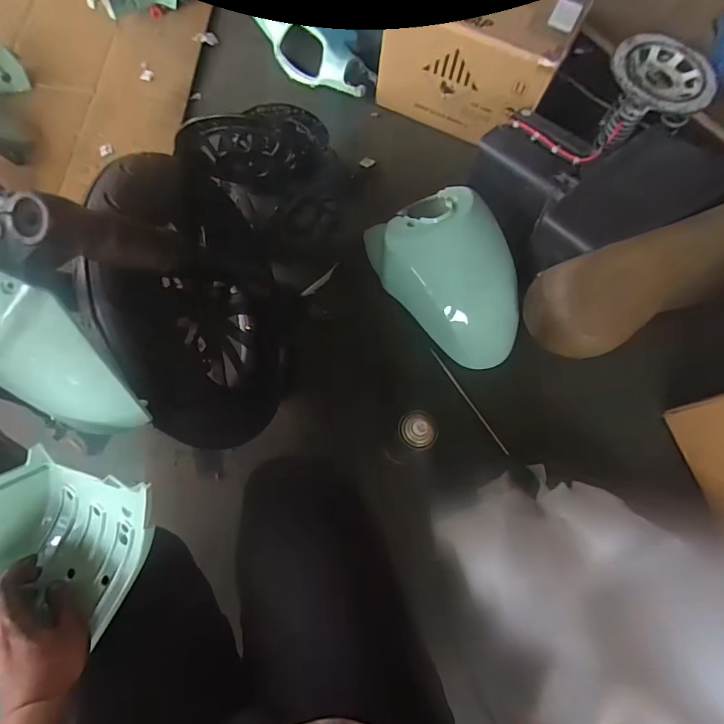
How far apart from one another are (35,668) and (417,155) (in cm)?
115.0

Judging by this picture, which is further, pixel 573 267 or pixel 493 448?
pixel 493 448

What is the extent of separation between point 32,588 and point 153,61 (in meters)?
1.219

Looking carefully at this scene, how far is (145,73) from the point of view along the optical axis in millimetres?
1042

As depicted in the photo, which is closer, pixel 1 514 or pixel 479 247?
pixel 1 514

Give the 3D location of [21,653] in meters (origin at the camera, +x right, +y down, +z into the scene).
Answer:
(-0.309, 0.264, 0.355)

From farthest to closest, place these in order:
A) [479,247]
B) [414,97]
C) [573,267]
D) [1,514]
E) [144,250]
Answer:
[414,97], [479,247], [573,267], [144,250], [1,514]

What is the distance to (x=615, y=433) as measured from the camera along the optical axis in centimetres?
75.4

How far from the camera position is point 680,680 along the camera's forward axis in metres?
0.641

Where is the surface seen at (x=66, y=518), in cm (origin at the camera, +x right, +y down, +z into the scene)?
(-32.0, 16.9, 42.9)

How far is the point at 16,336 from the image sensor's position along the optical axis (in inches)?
12.56

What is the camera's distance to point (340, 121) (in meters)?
1.088

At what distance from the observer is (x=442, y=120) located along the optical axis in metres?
0.987

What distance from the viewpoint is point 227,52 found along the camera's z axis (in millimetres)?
1123

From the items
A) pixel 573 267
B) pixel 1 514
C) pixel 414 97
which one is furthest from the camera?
pixel 414 97

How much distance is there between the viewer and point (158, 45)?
106.9 cm

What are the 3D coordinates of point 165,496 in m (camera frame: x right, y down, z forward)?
(-0.370, 0.254, 0.756)

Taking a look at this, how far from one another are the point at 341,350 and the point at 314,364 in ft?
0.217

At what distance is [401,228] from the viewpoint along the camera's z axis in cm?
79.7

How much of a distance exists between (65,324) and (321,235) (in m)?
0.629

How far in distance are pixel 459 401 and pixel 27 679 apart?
76.9cm

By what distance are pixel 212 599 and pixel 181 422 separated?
0.241 meters

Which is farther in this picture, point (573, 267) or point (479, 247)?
point (479, 247)
